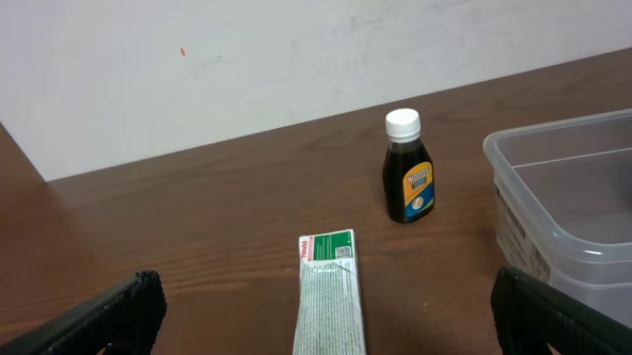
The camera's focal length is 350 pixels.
[request] To centre the container at <577, 164> in the shot, which way should the camera pan, right or left? Format: JSON
[reply] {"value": "right"}
[request] If this photo were flipped top-to-bottom, on which side would the container at <577, 164> appear, right or left? Format: JSON
[reply] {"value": "right"}
